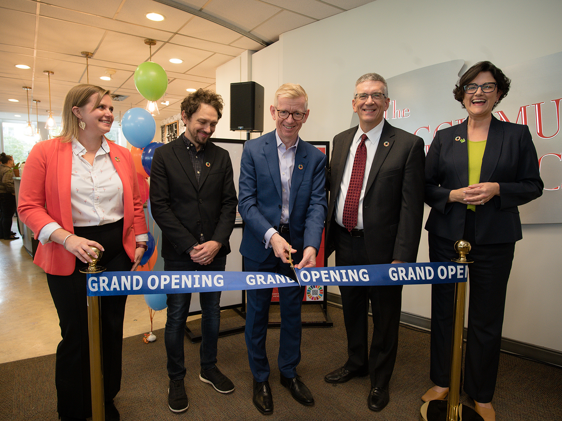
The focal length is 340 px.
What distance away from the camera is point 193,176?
1921 mm

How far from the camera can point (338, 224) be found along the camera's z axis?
6.74 ft

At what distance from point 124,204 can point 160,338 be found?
5.28ft

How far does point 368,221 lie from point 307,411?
113cm

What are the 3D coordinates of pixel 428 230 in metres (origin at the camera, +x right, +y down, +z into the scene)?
(0.88, 0.12, 2.04)

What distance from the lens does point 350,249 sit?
196cm

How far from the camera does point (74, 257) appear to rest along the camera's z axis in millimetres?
1544

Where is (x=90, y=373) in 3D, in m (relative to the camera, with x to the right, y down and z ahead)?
(-0.81, 0.70, 1.44)

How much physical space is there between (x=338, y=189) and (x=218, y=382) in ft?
4.60

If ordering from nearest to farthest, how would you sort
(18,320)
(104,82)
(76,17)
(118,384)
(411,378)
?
(118,384) < (411,378) < (18,320) < (76,17) < (104,82)

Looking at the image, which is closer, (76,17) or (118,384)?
(118,384)

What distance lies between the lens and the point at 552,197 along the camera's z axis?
2438 mm

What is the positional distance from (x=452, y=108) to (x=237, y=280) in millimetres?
2475

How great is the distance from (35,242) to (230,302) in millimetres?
3839

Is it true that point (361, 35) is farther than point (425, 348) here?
Yes

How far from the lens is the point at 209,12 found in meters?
3.99

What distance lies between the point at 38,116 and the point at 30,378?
12.3 m

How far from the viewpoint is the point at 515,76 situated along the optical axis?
255 cm

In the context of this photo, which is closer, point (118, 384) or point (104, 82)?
point (118, 384)

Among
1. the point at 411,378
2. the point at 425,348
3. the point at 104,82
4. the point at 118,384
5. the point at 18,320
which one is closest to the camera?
the point at 118,384

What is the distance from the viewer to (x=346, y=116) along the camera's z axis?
3.71 meters

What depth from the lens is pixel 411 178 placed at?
1.81 metres

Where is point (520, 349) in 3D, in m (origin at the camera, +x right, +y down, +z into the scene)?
(1.85, 1.08, 2.62)
